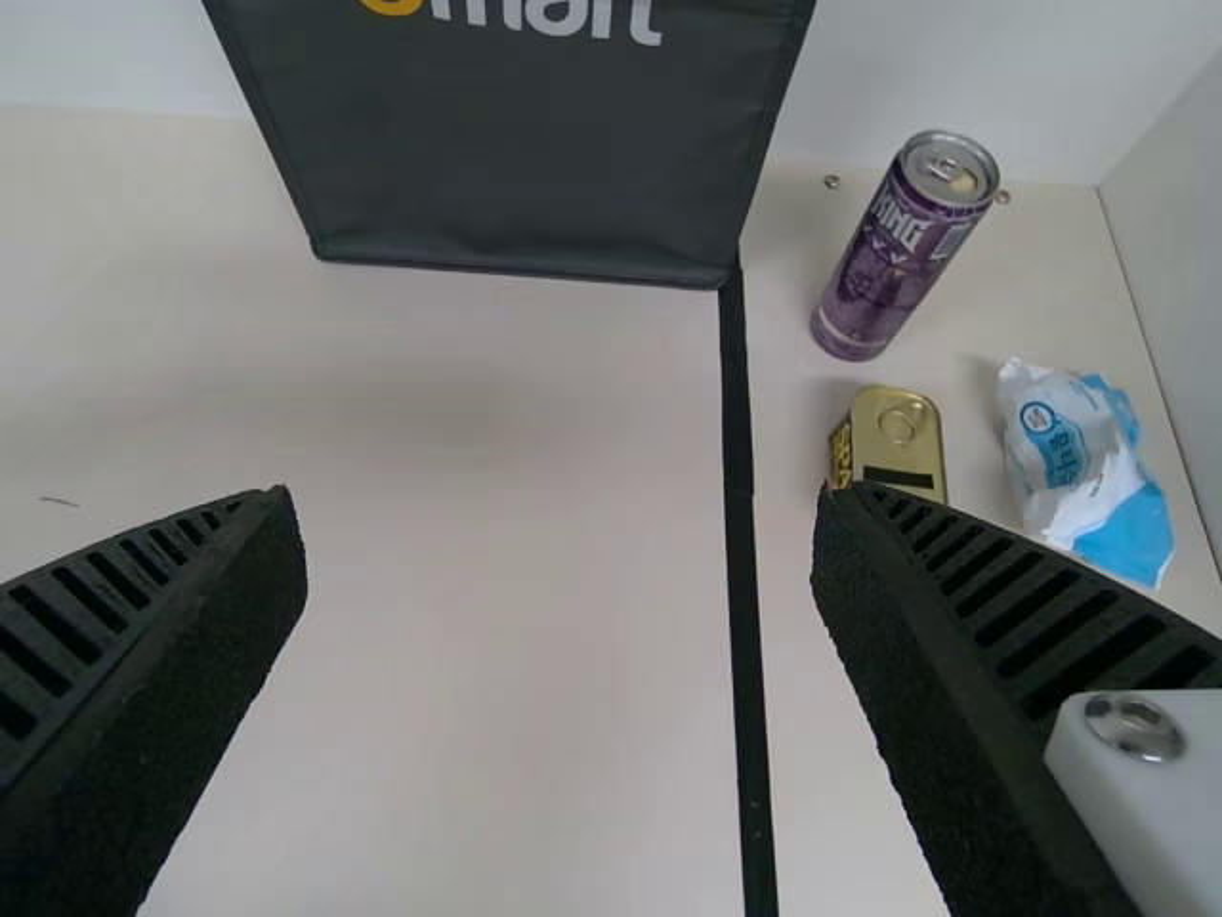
Jaw opening for the purple can at (892, 258) (mm)? Roughly is fine. Reply in plain English.
=> Maybe 56 mm.
Give the true size of the purple can at (892, 258) along its longest axis. (Unit: mm) Roughly is fine. Reply in plain English.
=> About 159 mm.
What's the camera's distance to the blue-and-white packet at (1085, 467) (mm)? Roughly is fine. Reply in plain English.
=> Its depth is about 436 mm.
What's the depth of the yellow-and-black tin at (892, 442) in this frame (mm)? Roughly is fine. Reply in plain English.
=> Roughly 447 mm from the viewpoint.
